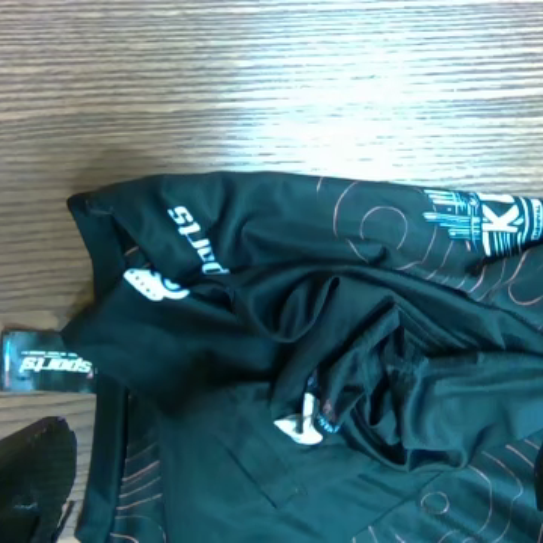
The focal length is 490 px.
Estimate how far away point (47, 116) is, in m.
0.219
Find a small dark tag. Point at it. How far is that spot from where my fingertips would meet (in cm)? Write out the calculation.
Where the fingertips would meet: at (304, 446), depth ≈ 9.5 cm
Small dark tag: at (41, 368), depth ≈ 23.7 cm
Ahead = object depth - fingertip depth = 23.7 - 9.5 = 14.2 cm
Right of the fingertips ≈ -12.9 cm
Down from the fingertips ≈ 1.3 cm
Total distance = √(ahead² + right² + down²) = √(14.2² + (-12.9)² + 1.3²) = 19.2 cm
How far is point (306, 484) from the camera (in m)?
0.265
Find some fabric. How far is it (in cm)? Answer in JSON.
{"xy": [460, 319], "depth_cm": 24.9}
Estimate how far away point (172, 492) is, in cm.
25.5
